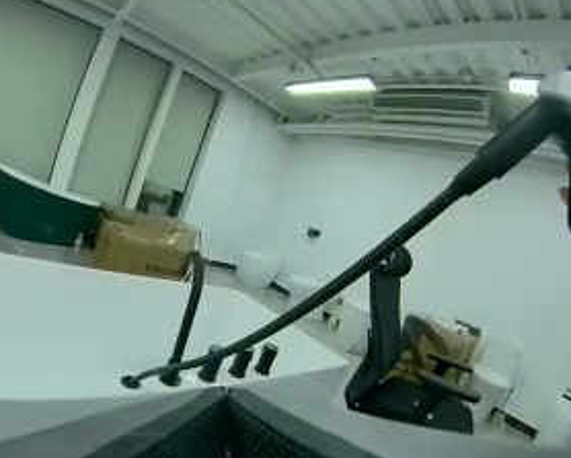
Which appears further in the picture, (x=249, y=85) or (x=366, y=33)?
(x=249, y=85)

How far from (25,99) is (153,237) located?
7.745 ft

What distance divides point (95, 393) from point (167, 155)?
161.98 inches

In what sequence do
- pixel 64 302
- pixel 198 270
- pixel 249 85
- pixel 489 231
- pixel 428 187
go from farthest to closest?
pixel 249 85 > pixel 428 187 > pixel 489 231 > pixel 64 302 > pixel 198 270

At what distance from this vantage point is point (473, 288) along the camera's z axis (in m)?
3.21

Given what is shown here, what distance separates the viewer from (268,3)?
2.65 metres

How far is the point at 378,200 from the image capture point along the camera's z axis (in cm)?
415.3

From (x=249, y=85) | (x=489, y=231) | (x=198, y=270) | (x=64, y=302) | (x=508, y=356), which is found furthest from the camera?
(x=249, y=85)

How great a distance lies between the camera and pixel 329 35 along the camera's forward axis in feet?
9.73

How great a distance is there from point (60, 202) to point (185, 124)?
2.21 m

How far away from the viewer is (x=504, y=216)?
3.17m

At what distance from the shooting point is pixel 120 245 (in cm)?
235.3

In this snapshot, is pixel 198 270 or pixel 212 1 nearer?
pixel 198 270

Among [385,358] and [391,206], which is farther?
[391,206]

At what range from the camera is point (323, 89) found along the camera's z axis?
3416 mm

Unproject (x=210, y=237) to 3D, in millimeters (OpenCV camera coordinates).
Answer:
(-1181, 129, 4803)

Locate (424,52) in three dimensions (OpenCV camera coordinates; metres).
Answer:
(1.239, -1.516, 2.467)

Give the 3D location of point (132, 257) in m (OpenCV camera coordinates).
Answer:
(-1.314, 0.249, 2.456)

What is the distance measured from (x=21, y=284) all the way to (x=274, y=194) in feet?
15.48

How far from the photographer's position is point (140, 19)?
3.08 metres

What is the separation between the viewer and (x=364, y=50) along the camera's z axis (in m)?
2.77

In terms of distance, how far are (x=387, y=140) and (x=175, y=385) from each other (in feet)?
14.04

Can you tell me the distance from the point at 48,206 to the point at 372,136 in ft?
13.71
